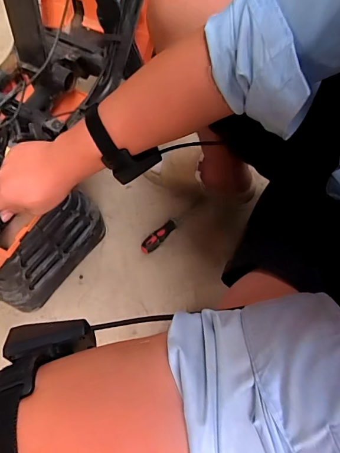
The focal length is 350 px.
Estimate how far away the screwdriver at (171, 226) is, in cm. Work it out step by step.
Edges: (143, 253), (199, 198)
Physical size across the view ≈ 18.3 cm
Size in pixels = √((199 − 143)² + (253 − 198)²) = 78 px
Depth = focal length × physical size / size in pixels = 350 × 18.3 / 78 = 82.1 cm
